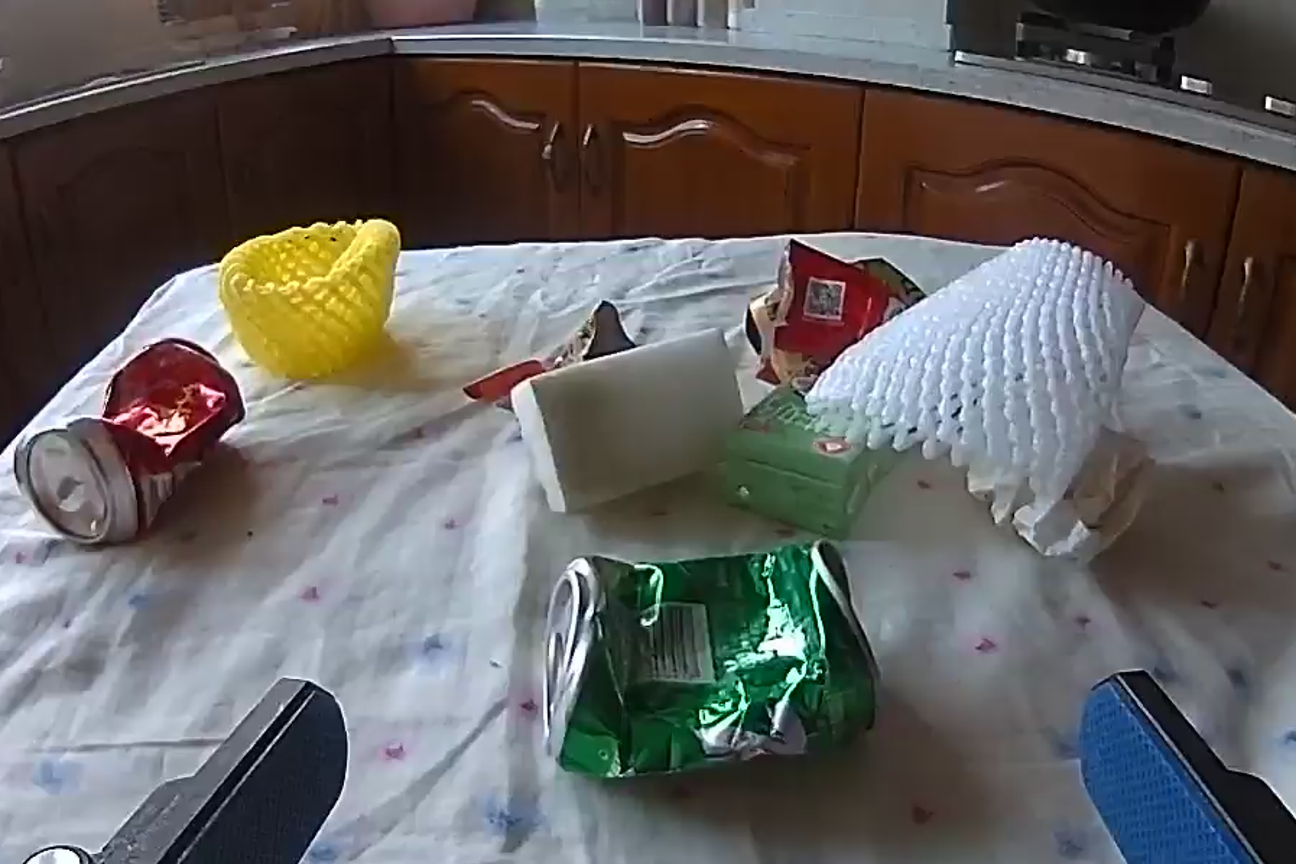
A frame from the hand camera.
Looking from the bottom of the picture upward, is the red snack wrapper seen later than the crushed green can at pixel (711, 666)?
Yes
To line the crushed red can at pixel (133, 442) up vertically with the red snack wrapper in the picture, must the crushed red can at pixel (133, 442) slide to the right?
Yes
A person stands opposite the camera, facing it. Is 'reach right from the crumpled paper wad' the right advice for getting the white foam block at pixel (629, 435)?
Yes
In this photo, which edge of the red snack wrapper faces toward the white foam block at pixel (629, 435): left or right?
Left
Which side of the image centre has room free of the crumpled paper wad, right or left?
Left
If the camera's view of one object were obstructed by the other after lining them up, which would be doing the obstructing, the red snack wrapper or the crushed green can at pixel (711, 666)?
The crushed green can
